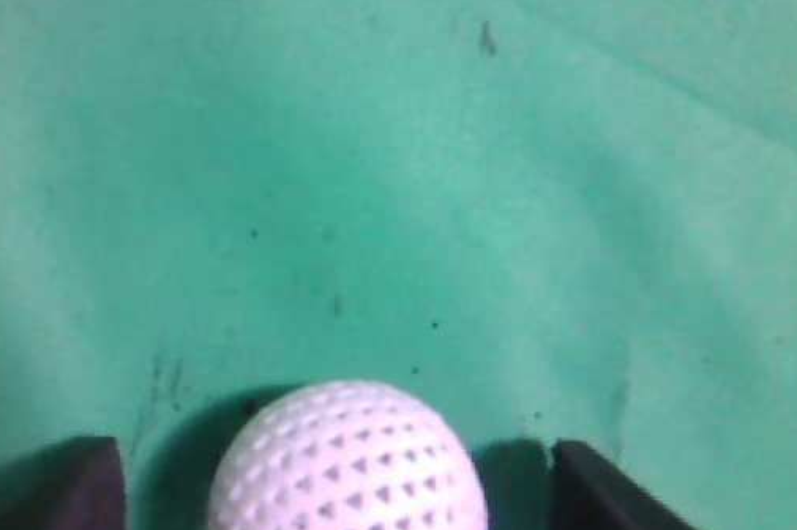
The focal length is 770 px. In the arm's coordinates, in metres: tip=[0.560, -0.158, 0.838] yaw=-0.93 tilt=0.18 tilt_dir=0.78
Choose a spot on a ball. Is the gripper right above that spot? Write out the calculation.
Ball: at (346, 522)
Where the gripper would land: (330, 432)
Gap right in the picture ~ 0.003 m
Gap up in the picture ~ -0.003 m
Picture right, in the arm's axes = (cos(yaw), sin(yaw)) = (cos(-0.93), sin(-0.93)) = (0.598, -0.802)
Picture up, in the arm's axes = (-sin(yaw), cos(yaw)) = (0.802, 0.598)
Move = gap right * picture right + gap up * picture up = 0.003 * (0.598, -0.802) + (-0.003) * (0.802, 0.598) = (-0.001, -0.004) m
Goal = tip + move = (0.560, -0.158) + (-0.001, -0.004) = (0.559, -0.162) m
Length of the move = sqrt((-0.001)**2 + (-0.004)**2) = 0.004 m
Lined up (within 0.02 m)? 0.004 < 0.02, so yes
